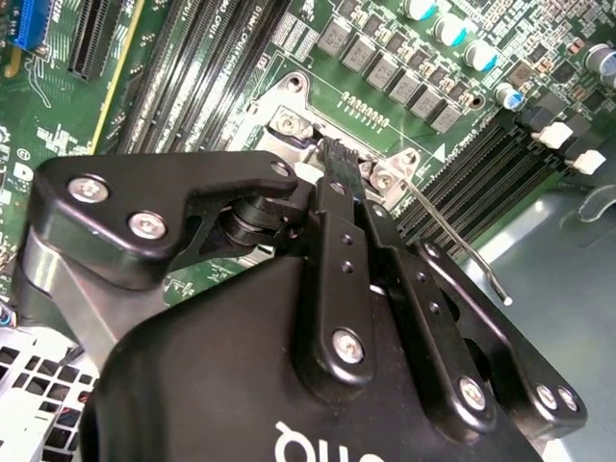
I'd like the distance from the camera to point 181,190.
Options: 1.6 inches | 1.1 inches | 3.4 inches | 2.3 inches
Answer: 3.4 inches
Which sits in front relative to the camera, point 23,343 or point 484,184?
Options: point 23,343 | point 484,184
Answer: point 484,184
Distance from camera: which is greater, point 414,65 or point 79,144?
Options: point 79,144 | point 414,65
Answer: point 79,144
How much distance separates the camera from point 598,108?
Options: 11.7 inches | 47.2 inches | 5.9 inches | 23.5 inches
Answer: 5.9 inches
